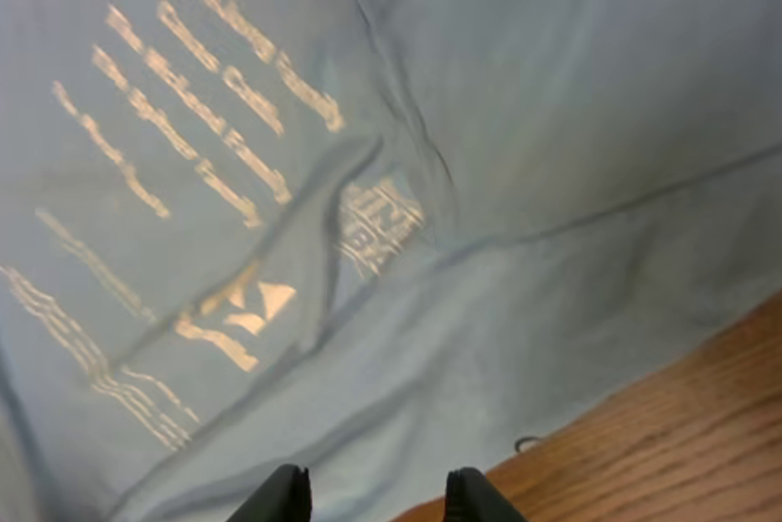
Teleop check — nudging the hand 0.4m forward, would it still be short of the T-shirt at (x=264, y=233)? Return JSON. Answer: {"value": false}
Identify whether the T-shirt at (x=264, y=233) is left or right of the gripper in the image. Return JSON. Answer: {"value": "left"}
